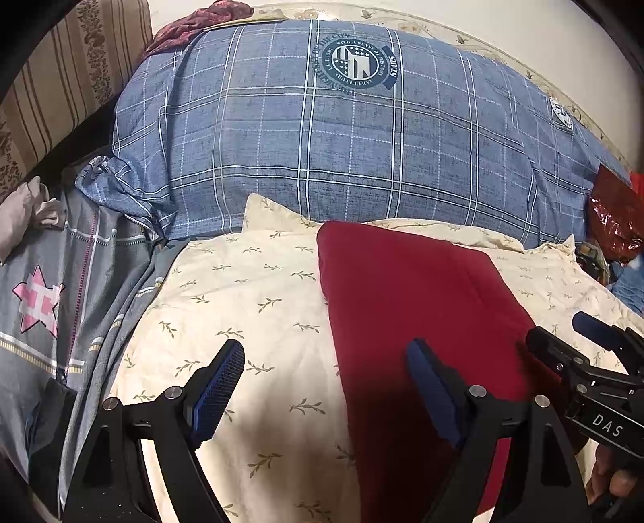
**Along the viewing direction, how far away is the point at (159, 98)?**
11.7 inches

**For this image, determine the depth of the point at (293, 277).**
10.6 inches

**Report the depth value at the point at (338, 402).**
6.2 inches

